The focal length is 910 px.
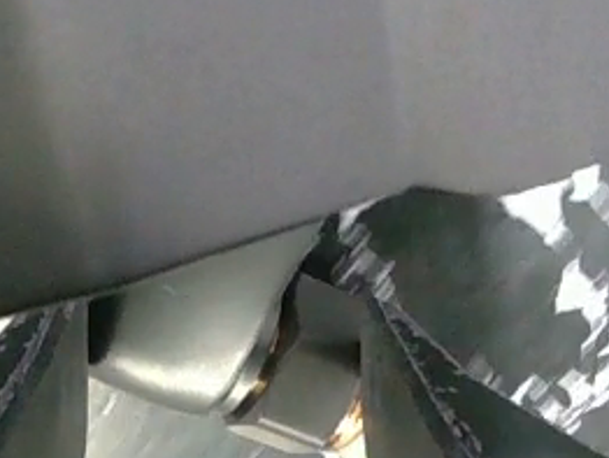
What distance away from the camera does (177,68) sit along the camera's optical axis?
8.2 cm

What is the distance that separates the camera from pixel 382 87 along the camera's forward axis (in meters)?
0.091

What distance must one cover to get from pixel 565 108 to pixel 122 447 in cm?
6.8

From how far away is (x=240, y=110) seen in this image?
0.280 ft

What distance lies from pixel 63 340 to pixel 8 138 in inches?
1.86

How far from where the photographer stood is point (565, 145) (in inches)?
4.10

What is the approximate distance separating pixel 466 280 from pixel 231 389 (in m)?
0.052

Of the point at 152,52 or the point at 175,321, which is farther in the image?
the point at 175,321

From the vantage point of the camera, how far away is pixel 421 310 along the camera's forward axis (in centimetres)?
18.0

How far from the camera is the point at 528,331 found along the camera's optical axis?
18.3 centimetres

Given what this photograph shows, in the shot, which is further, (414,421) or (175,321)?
(175,321)

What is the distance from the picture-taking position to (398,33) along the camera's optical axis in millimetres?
90

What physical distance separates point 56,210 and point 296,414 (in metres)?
0.087

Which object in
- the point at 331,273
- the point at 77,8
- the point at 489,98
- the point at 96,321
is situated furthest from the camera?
the point at 331,273

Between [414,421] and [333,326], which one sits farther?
[333,326]

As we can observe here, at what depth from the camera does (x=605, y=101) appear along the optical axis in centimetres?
10.4

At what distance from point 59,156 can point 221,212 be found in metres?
0.017

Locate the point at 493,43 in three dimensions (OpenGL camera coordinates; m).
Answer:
(0.019, 0.019, -0.095)

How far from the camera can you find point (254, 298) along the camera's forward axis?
149 millimetres

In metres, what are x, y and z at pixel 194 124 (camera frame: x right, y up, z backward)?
(-0.010, 0.010, -0.084)

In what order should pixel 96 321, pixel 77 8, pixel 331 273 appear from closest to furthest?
1. pixel 77 8
2. pixel 96 321
3. pixel 331 273

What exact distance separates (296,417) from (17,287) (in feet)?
0.281

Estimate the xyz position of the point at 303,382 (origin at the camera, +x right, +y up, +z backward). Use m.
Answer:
(0.000, -0.026, -0.158)
